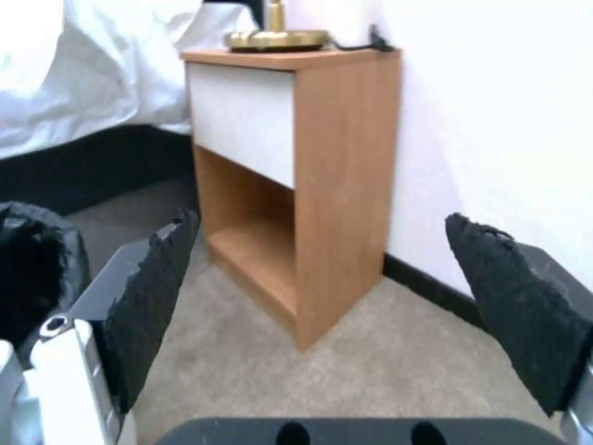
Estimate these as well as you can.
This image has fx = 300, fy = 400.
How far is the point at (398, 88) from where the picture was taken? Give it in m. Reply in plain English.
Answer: Roughly 0.672 metres.
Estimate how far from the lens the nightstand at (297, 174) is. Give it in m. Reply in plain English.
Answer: Its depth is about 0.521 metres.
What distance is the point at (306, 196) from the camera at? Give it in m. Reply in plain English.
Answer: Roughly 0.547 metres from the viewpoint.
